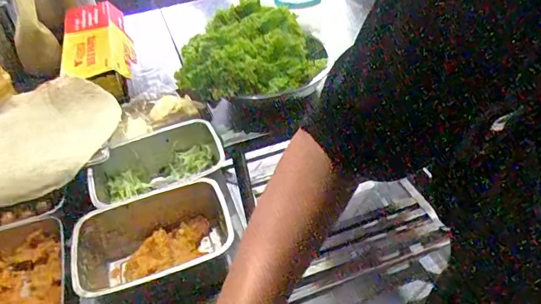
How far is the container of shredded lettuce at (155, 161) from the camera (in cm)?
68.0
